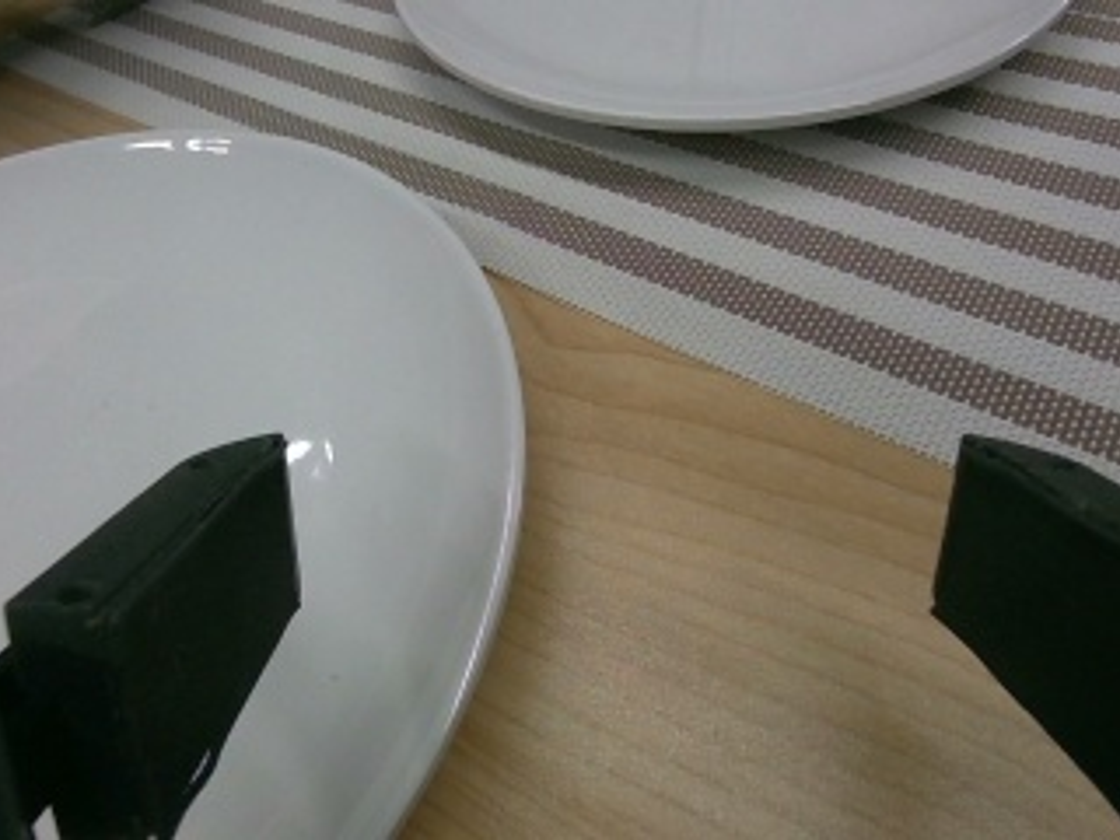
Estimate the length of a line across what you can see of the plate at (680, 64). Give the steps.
Actual span ≈ 13.5 cm
Opposite edges: (442, 64), (995, 64)
Span in the image = 995 - 442 = 553 px
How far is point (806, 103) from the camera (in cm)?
17.6
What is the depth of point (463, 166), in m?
0.205
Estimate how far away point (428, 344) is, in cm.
14.7
